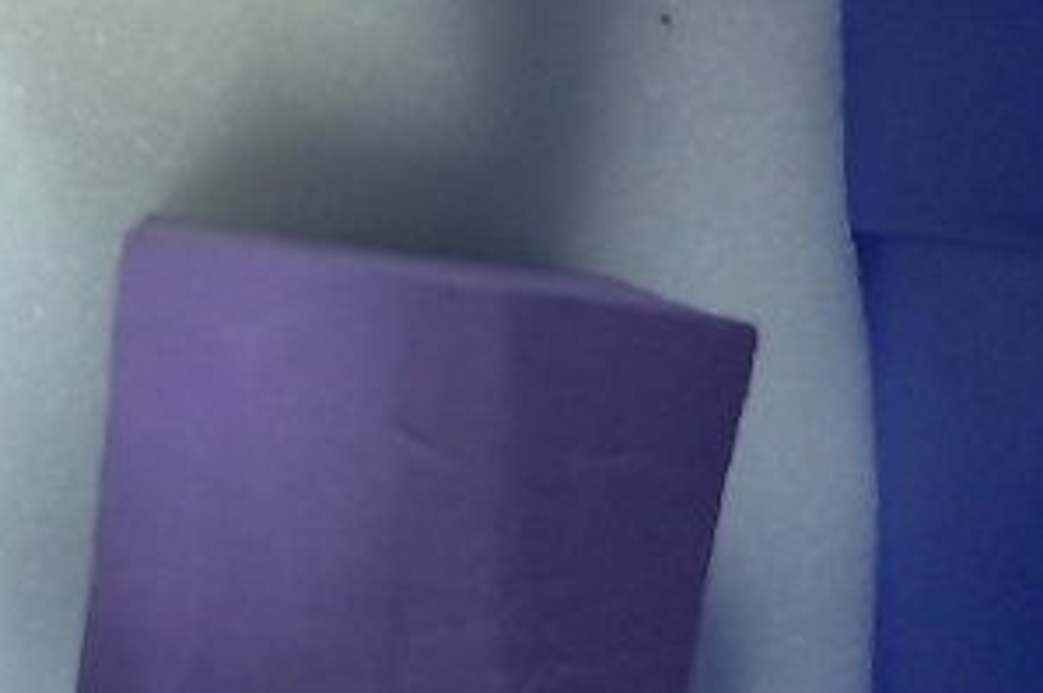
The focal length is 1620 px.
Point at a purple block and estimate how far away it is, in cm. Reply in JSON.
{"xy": [411, 512], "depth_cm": 14.3}
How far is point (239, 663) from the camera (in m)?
0.144
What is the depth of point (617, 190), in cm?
20.3
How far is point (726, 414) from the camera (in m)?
0.143
